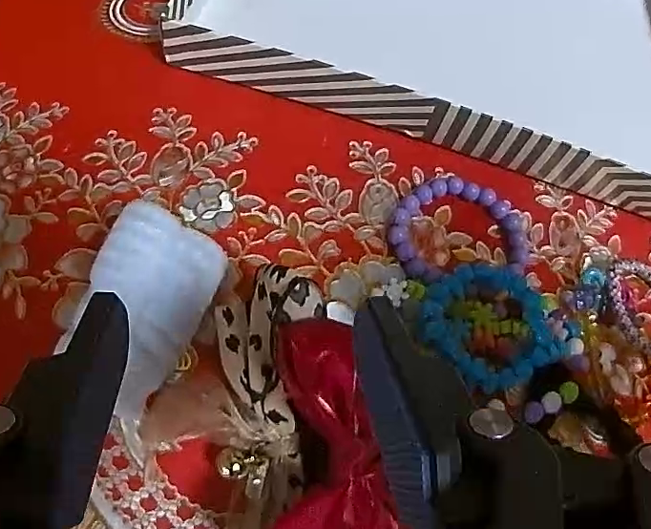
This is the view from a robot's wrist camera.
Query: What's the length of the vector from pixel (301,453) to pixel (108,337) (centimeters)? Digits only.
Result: 13.4
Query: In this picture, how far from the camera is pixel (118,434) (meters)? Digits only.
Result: 0.228
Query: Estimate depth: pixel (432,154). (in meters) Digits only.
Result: 0.304
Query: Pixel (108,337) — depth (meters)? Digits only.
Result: 0.104
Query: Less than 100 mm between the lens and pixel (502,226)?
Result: No.
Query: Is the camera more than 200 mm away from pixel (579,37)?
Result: Yes.
